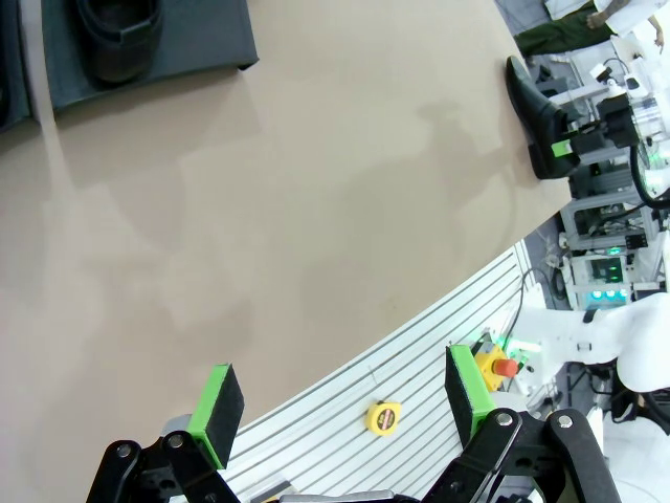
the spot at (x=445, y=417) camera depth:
71.3 centimetres.
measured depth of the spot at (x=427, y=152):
54.3 centimetres.
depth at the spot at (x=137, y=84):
29.1 centimetres.
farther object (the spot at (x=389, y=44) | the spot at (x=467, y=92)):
The spot at (x=467, y=92).
